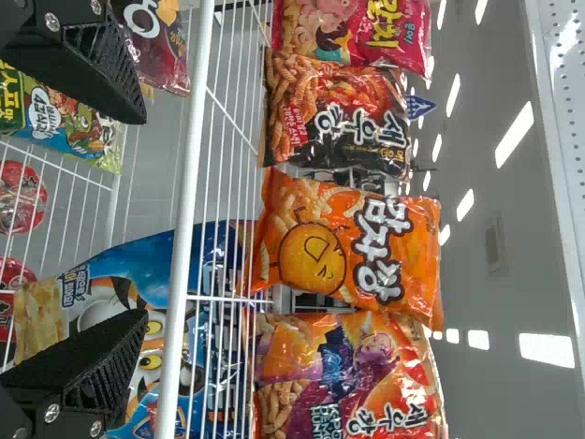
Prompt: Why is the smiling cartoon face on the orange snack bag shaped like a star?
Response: The cartoon face on the orange bag is actually rounded, not star-shaped.

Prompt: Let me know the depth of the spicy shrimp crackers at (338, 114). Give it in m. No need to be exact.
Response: 0.45

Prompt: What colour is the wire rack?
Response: White.

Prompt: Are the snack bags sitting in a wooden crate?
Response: No, they're on a wire rack.

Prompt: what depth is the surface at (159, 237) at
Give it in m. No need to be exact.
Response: 0.45

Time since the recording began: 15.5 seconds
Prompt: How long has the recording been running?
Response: The recording has been running for 15.5 seconds.

